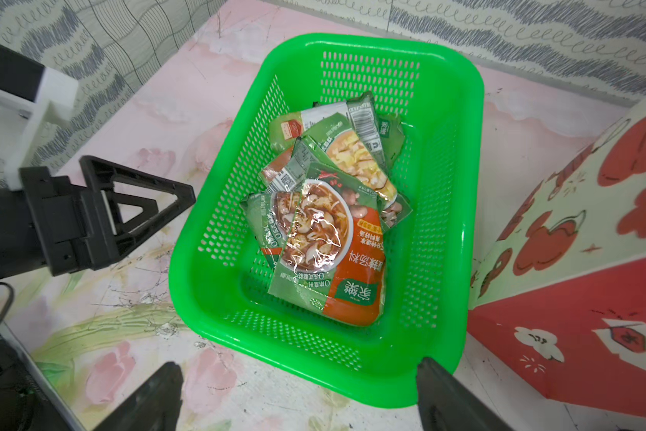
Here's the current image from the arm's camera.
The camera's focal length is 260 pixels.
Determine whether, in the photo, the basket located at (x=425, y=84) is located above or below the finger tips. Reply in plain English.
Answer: In the photo, the basket located at (x=425, y=84) is above the finger tips.
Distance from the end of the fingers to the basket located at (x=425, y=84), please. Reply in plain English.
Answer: Distance from the claw tips to the basket is estimated at 14.6 in.
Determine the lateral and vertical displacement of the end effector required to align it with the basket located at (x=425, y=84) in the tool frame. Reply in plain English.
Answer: The alignment correction needed for the basket located at (x=425, y=84) in the gripper frame is 6.6 in to the right and 3.6 in up.
